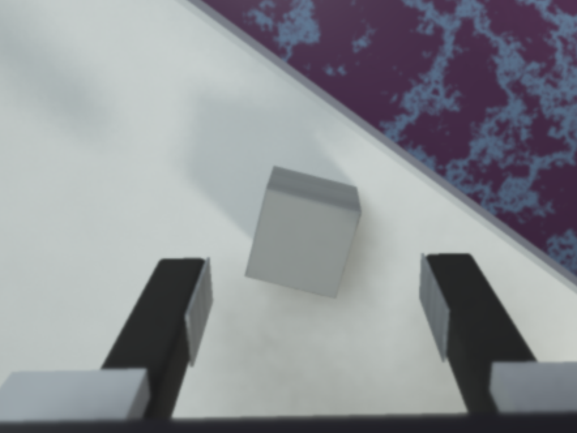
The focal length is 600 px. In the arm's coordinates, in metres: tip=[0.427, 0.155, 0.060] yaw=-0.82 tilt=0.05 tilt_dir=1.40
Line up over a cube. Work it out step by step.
Cube: at (304, 232)
Going straight down, the gripper lands at: (316, 260)
Offset right in the picture ≈ -0.003 m
Offset up in the picture ≈ 0.008 m
Picture right, in the arm's axes = (cos(yaw), sin(yaw)) = (cos(-0.82), sin(-0.82)) = (0.682, -0.731)
Picture up, in the arm's axes = (-sin(yaw), cos(yaw)) = (0.731, 0.682)
Move = offset right · picture right + offset up · picture up = -0.003 · (0.682, -0.731) + 0.008 · (0.731, 0.682) = (0.004, 0.008) m
New position = tip + move = (0.427, 0.155) + (0.004, 0.008) = (0.431, 0.163) m
Length of the move = √(0.004² + 0.008²) = 0.009 m
Lined up already (within 0.02 m)? 0.009 < 0.02, so yes
